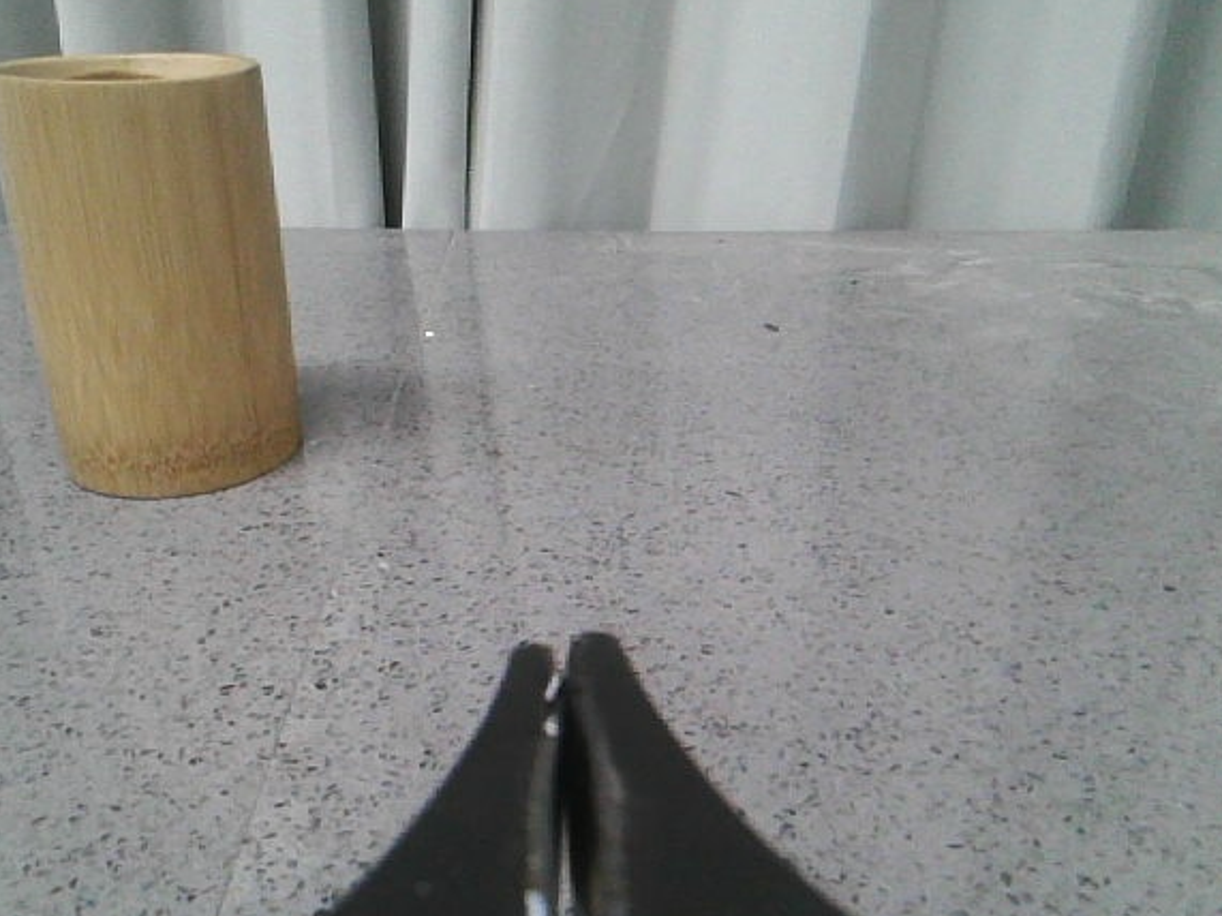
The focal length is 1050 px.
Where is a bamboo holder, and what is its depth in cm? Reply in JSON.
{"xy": [133, 157], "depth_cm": 29.3}
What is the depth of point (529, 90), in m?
0.64
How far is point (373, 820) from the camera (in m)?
0.22
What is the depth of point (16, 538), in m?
0.32
